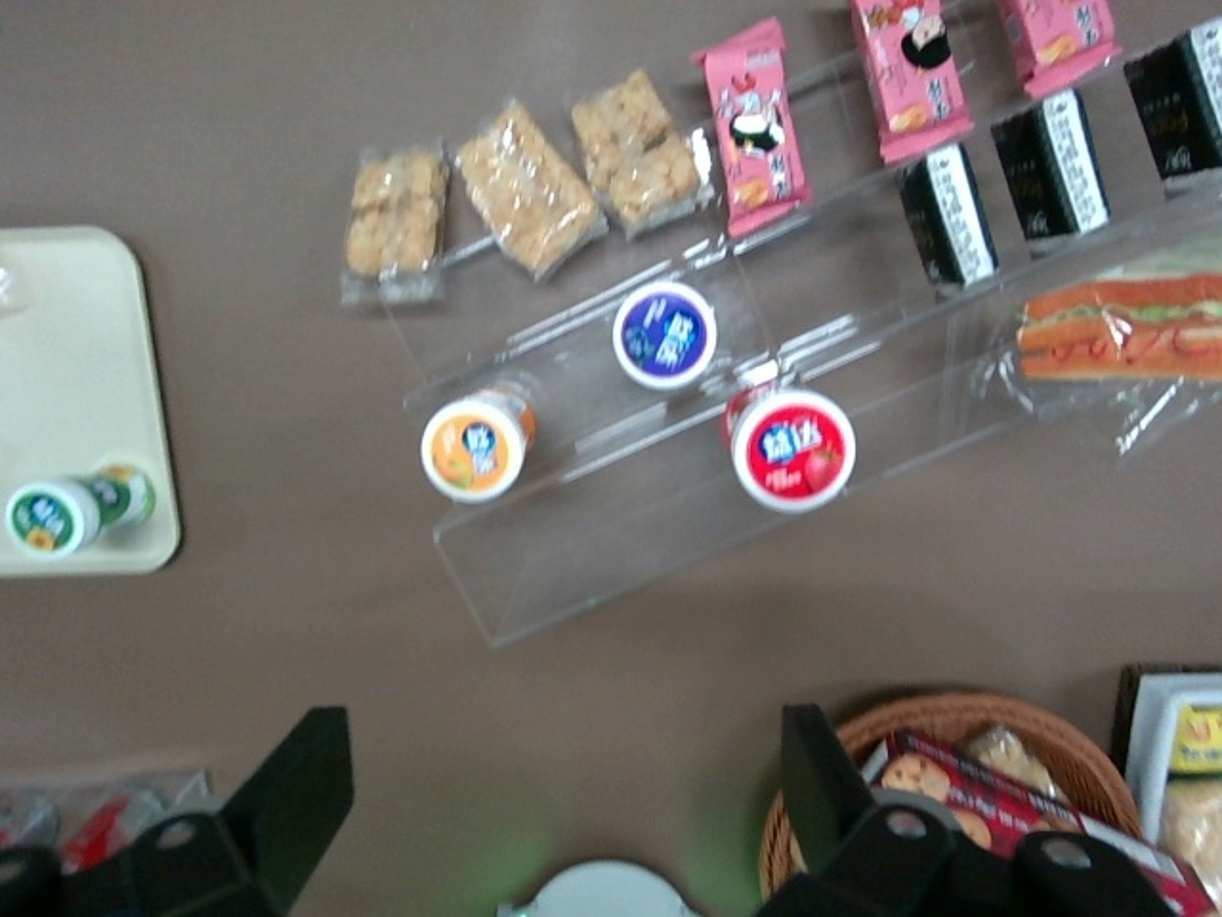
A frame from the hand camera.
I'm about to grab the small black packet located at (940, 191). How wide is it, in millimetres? Around 42 mm, I'd say.
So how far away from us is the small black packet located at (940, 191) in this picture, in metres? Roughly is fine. 0.39 m from the camera.
